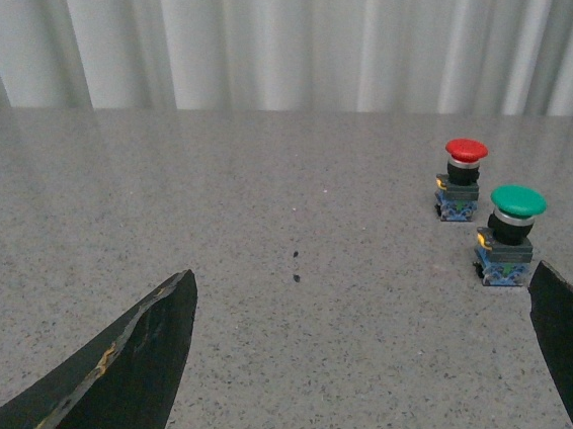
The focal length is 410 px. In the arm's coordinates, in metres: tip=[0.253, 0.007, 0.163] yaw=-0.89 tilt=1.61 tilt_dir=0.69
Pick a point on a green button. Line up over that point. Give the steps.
Green button: pixel (515, 235)
Spot straight below the gripper: below the image
Offset right in the image ~ 0.137 m
Offset up in the image ~ 0.168 m
Image right, in the arm's axes = (cos(yaw), sin(yaw)) = (cos(-0.89), sin(-0.89)) = (0.629, -0.777)
Image up, in the arm's axes = (-sin(yaw), cos(yaw)) = (0.777, 0.629)
Move = offset right * image right + offset up * image up = 0.137 * (0.629, -0.777) + 0.168 * (0.777, 0.629) = (0.217, -0.001) m
Goal = tip + move = (0.253, 0.007) + (0.217, -0.001) = (0.470, 0.006) m
Length of the move = sqrt(0.217**2 + (-0.001)**2) = 0.217 m
Lined up to begin with (within 0.02 m)? 0.217 >= 0.02, so no
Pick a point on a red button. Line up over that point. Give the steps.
Red button: pixel (464, 179)
Spot straight below the gripper: below the image
Offset right in the image ~ 0.128 m
Offset up in the image ~ 0.262 m
Image right, in the arm's axes = (cos(yaw), sin(yaw)) = (cos(-0.89), sin(-0.89)) = (0.629, -0.777)
Image up, in the arm's axes = (-sin(yaw), cos(yaw)) = (0.777, 0.629)
Move = offset right * image right + offset up * image up = 0.128 * (0.629, -0.777) + 0.262 * (0.777, 0.629) = (0.284, 0.065) m
Goal = tip + move = (0.253, 0.007) + (0.284, 0.065) = (0.537, 0.072) m
Length of the move = sqrt(0.284**2 + 0.065**2) = 0.291 m
Lined up to begin with (within 0.02 m)? 0.291 >= 0.02, so no
